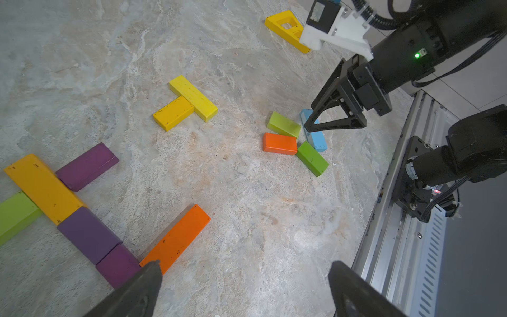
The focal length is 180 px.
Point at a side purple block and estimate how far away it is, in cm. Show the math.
Position in the image: (87, 166)
Edges: (79, 156), (95, 178)
Apparent span = √((95 - 79)² + (178 - 156)²) = 27 px
Physical span ≈ 3.2 cm
Depth = focal length · physical span / apparent span = 180 · 3.2 / 27 = 21.3 cm
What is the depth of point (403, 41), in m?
0.200
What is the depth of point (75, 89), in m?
0.265
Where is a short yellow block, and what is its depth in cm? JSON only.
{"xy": [172, 112], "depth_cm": 27.8}
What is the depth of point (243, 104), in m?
0.336
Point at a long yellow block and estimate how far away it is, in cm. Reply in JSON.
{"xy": [193, 97], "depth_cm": 29.8}
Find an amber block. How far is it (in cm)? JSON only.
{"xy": [43, 187], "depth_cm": 20.0}
